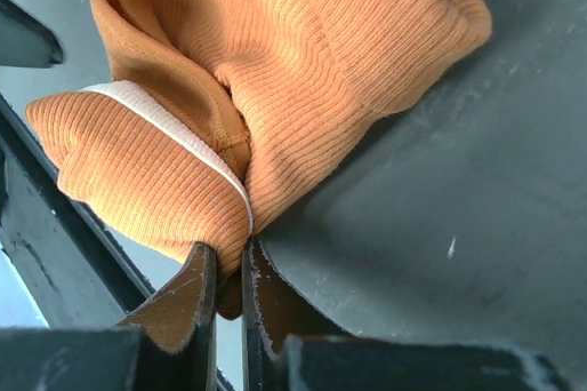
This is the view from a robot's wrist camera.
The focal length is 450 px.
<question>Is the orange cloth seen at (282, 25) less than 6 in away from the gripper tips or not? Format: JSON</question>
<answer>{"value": true}</answer>
